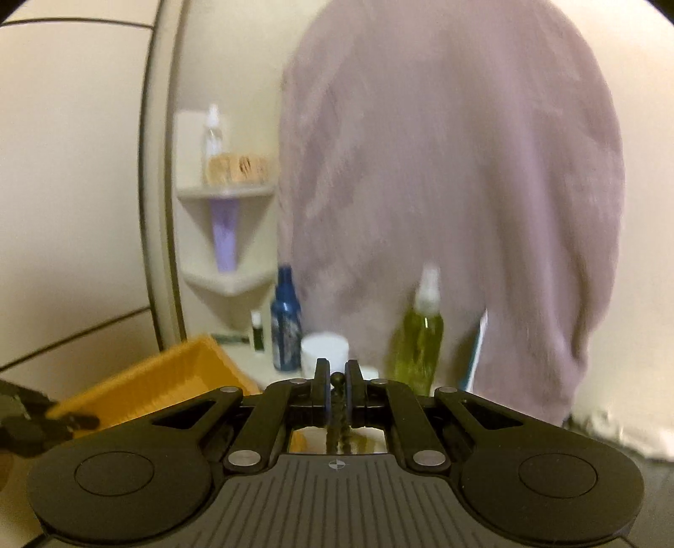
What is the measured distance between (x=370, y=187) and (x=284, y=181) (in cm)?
12.9

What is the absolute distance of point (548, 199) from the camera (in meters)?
0.249

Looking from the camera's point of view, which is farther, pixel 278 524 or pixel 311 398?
pixel 311 398

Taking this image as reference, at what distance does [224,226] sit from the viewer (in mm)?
428

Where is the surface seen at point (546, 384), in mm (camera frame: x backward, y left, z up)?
(-292, -244, -106)

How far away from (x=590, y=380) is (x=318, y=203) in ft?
1.400

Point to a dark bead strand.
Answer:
[337, 405]

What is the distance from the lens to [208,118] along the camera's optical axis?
0.408 m

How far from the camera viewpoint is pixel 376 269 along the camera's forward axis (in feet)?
1.221

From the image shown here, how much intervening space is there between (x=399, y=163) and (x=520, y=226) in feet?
0.475

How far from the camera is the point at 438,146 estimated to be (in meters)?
0.294

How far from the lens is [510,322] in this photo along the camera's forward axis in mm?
303

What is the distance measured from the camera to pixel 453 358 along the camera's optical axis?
1.144ft

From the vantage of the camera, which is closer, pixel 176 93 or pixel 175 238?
pixel 175 238

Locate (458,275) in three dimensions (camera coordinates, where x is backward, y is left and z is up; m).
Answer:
(-0.323, -0.134, 0.017)

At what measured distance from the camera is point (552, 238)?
0.843ft

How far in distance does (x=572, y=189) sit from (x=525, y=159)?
2.23 inches

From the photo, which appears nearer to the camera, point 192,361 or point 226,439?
point 226,439
